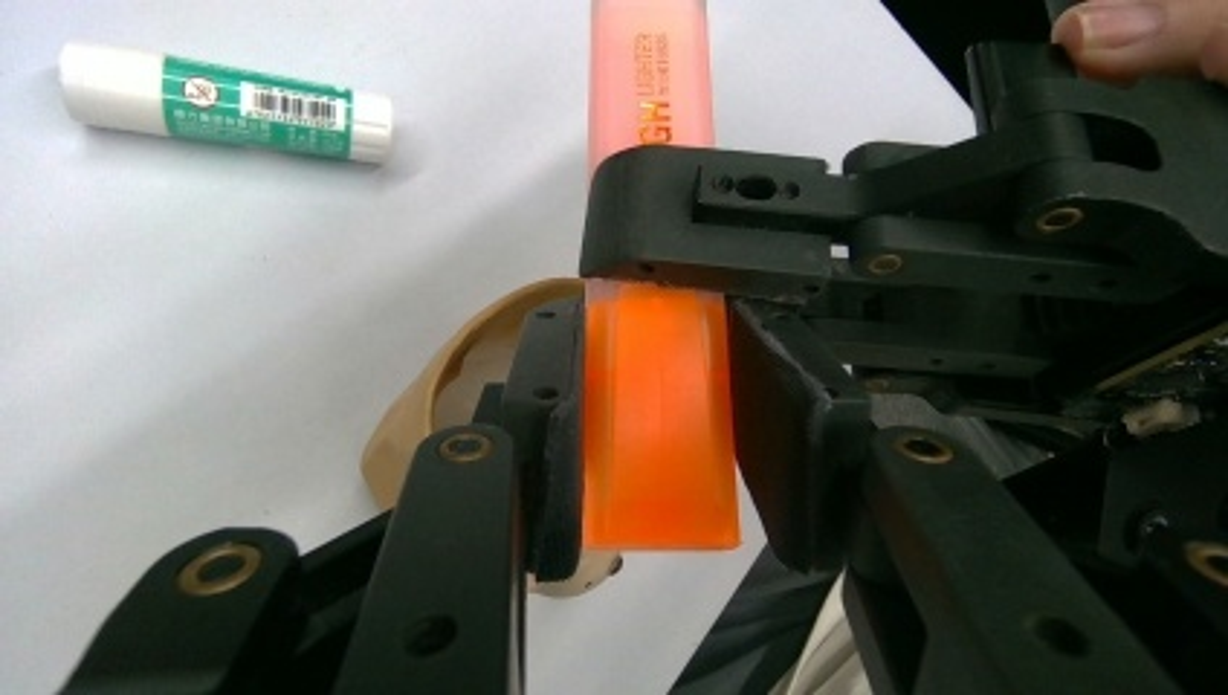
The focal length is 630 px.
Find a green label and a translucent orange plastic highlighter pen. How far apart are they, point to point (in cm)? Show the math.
Green label: at (224, 108), depth ≈ 20.4 cm
Translucent orange plastic highlighter pen: at (661, 412), depth ≈ 9.3 cm
Offset in the image plane ≈ 16.1 cm
Depth offset = 20.4 - 9.3 = 11.1 cm
Total distance = √(offset in the image plane² + depth offset²) = √(16.1² + 11.1²) = 19.6 cm
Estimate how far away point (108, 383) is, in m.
0.190
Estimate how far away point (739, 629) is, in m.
0.259
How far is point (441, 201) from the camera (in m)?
0.253
